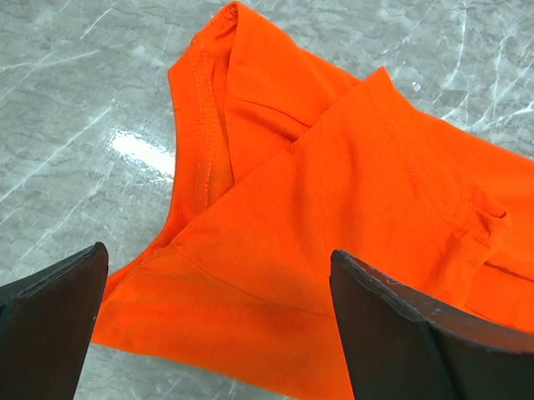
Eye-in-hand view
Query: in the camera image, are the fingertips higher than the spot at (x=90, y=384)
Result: yes
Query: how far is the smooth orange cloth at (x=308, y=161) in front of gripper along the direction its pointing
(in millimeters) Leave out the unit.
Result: 114
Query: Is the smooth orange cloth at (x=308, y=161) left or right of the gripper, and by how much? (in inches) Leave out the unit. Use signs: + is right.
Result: +2.2
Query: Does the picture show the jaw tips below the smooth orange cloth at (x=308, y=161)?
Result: yes
